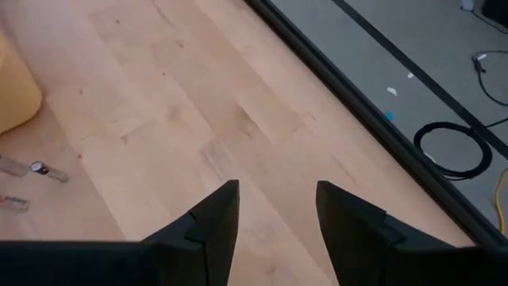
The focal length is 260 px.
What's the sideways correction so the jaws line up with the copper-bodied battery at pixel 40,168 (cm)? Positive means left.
+20.7
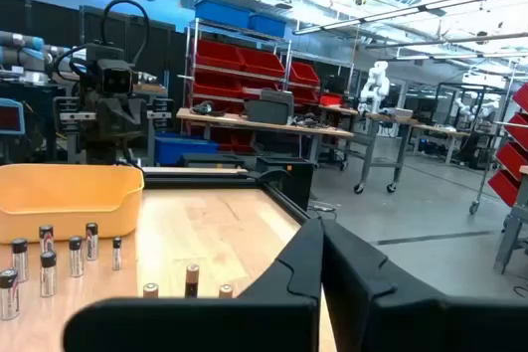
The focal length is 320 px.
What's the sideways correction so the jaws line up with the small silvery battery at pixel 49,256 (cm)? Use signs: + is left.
+26.4
